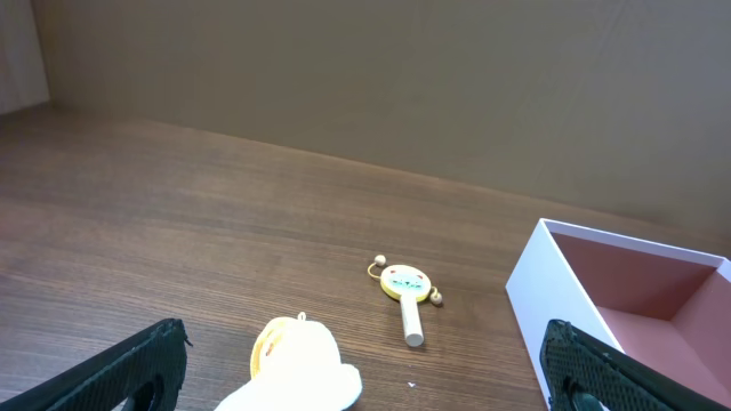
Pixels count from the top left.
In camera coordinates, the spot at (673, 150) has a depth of fifty-eight centimetres.
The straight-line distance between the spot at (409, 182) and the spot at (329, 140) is fifteen centimetres.
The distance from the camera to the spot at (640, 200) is sixty-two centimetres.
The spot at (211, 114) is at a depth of sixty centimetres.
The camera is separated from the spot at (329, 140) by sixty-one centimetres.
